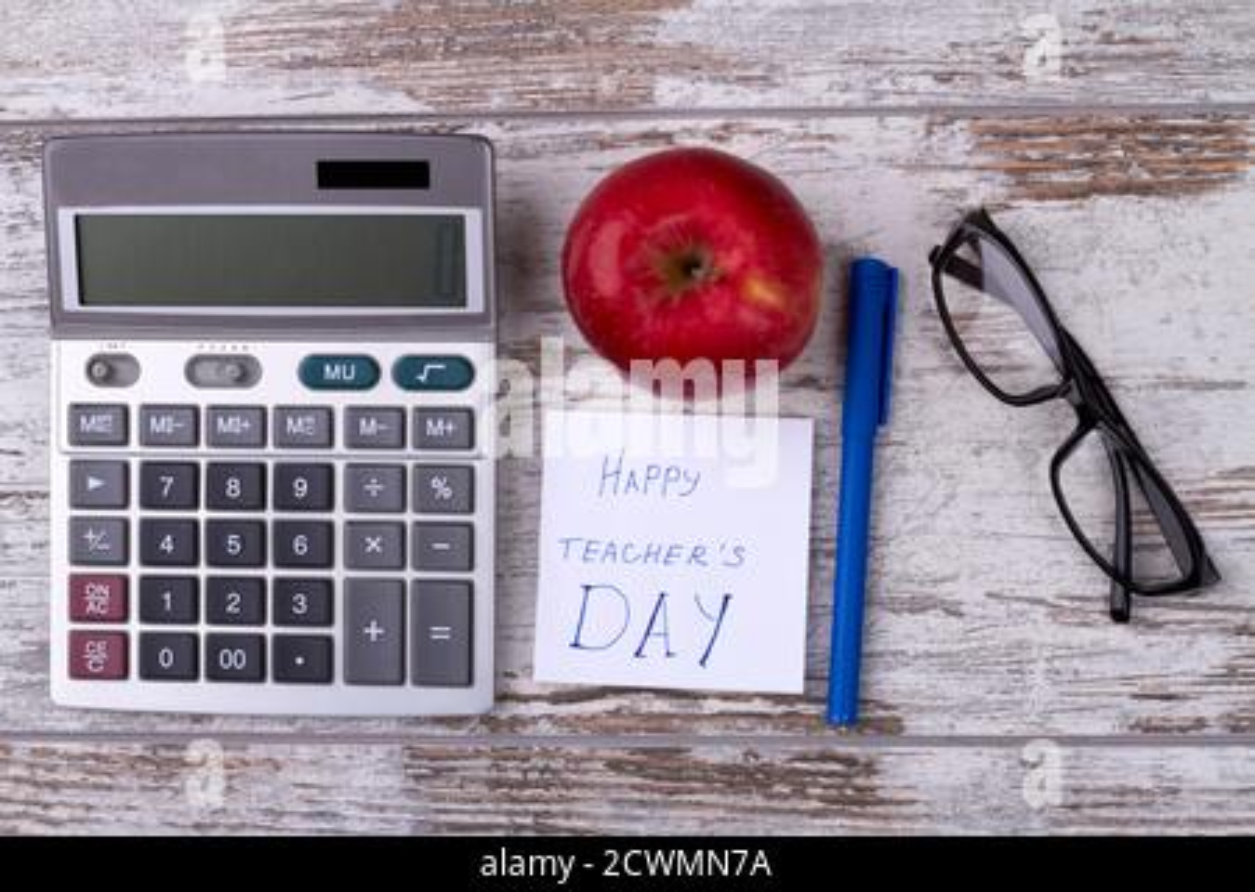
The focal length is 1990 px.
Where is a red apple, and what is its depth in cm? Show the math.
Pixel: (693, 263)
Endpoints: (564, 252), (821, 274)
Span in the image = sqrt((821 - 564)^2 + (274 - 252)^2) = 258 px
Real span ≈ 7.6 cm
Depth = focal length * real span / span in the image = 1990 * 7.6 / 258 = 58.6 cm
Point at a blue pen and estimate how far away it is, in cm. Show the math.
Pixel: (857, 469)
Endpoints: (840, 720), (874, 263)
Span in the image = sqrt((874 - 840)^2 + (720 - 263)^2) = 458 px
Real span ≈ 14.6 cm
Depth = focal length * real span / span in the image = 1990 * 14.6 / 458 = 63.4 cm
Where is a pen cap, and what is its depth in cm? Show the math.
Pixel: (868, 347)
Endpoints: (863, 433), (874, 257)
Span in the image = sqrt((874 - 863)^2 + (433 - 257)^2) = 176 px
Real span ≈ 5.6 cm
Depth = focal length * real span / span in the image = 1990 * 5.6 / 176 = 63.3 cm
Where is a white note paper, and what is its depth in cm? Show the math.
Pixel: (673, 550)
Endpoints: (670, 687), (679, 416)
Span in the image = sqrt((679 - 670)^2 + (687 - 416)^2) = 271 px
Real span ≈ 8.8 cm
Depth = focal length * real span / span in the image = 1990 * 8.8 / 271 = 64.6 cm
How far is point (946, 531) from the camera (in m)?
0.65
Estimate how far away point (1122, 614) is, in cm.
64.0
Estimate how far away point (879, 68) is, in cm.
64.6
